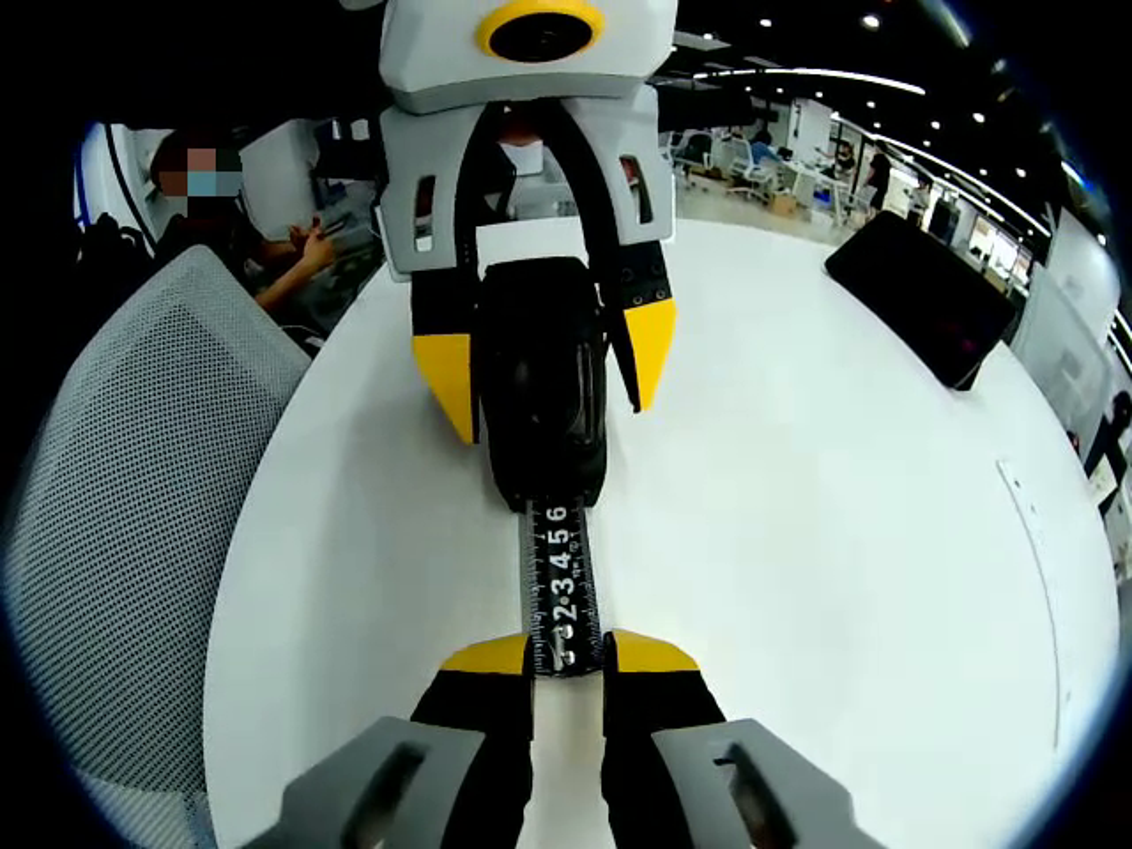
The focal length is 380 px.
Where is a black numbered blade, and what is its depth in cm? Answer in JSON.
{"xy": [556, 543], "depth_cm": 13.7}
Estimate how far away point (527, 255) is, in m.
0.377
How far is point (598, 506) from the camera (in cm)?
16.3
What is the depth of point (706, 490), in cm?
16.3
